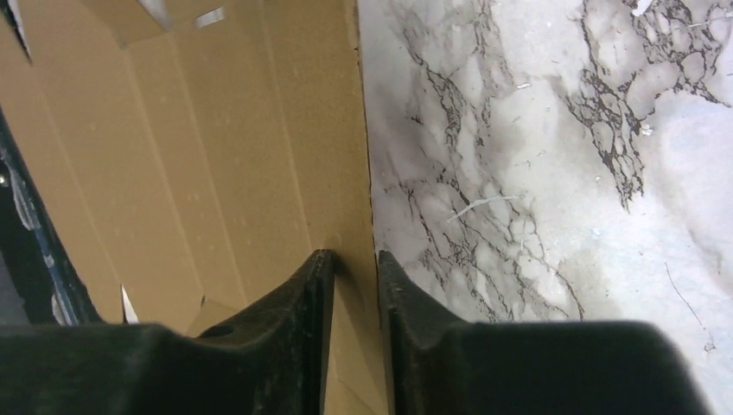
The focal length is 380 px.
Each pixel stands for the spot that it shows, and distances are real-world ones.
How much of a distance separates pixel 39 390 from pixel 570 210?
0.683 feet

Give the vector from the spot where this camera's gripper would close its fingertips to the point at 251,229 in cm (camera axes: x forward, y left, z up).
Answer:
(4.0, 5.4, 0.9)

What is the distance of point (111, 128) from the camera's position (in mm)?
235

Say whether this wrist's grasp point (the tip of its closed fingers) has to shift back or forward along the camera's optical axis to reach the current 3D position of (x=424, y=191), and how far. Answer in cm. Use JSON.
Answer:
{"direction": "forward", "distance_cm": 6.5}

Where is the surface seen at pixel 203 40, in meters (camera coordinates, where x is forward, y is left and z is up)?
(0.165, 0.073, 0.075)

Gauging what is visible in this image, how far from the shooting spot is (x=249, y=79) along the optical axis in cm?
15.7

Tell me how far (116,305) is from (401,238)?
10.10 inches

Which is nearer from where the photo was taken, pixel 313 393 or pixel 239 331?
pixel 239 331

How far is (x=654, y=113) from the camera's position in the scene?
0.172 metres

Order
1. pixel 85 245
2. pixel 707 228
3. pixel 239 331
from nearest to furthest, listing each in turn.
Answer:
pixel 239 331
pixel 707 228
pixel 85 245

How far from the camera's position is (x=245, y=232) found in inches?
7.60

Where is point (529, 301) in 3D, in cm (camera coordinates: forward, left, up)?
(20.8, -8.9, -5.1)

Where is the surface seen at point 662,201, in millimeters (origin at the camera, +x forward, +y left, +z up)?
(178, -141, 4)

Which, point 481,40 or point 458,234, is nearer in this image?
point 481,40

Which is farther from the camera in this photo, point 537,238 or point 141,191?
point 141,191

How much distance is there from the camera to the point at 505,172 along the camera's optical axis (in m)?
0.199

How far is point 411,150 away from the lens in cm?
21.2

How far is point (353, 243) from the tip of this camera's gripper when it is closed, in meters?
0.006

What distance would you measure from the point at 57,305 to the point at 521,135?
0.414 m

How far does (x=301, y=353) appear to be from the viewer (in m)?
0.088

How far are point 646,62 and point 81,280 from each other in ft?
1.436

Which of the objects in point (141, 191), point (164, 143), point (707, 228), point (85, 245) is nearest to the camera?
point (707, 228)

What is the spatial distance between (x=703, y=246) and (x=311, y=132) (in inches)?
7.48

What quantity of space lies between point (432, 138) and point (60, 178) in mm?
287

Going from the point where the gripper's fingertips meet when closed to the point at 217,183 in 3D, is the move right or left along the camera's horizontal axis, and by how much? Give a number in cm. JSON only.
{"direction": "left", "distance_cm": 7.3}

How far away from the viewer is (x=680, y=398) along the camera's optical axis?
0.029 m

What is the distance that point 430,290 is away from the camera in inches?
8.87
